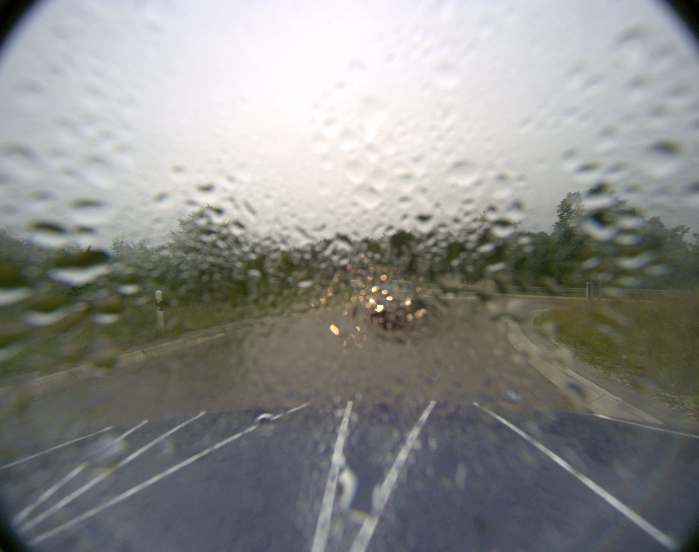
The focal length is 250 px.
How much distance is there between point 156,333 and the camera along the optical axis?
546cm

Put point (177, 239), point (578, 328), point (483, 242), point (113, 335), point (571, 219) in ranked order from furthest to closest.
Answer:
point (483, 242) > point (571, 219) > point (177, 239) > point (578, 328) > point (113, 335)

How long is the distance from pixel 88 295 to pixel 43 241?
5.03 meters

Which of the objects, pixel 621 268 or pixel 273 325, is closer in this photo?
pixel 273 325

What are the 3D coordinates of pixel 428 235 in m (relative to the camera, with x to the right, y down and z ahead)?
(15.61, -8.77, 49.49)

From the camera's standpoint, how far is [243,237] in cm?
1361

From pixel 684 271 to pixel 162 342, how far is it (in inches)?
1882

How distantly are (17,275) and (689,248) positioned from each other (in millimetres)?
56153

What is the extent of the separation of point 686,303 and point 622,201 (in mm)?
26658

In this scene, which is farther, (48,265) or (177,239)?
(177,239)

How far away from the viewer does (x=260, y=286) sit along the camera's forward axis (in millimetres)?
18756

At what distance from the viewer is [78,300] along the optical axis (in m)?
8.58

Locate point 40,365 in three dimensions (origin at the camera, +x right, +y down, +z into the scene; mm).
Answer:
(-5267, 1461, 4161)

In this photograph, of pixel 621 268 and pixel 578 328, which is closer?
pixel 578 328

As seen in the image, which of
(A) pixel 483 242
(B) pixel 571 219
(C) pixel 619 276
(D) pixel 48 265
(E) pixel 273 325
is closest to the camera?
(E) pixel 273 325

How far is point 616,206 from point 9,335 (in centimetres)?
4004

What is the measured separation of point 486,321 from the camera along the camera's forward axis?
30.5 feet

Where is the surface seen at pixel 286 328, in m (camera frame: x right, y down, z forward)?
(-2.10, 1.63, 8.00)

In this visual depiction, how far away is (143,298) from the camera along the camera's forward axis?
9431 mm

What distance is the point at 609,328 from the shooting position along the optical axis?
19.3 ft

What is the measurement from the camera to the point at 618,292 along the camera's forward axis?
66.0ft

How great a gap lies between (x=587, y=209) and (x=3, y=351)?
4373 cm

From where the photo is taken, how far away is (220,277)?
40.6 ft
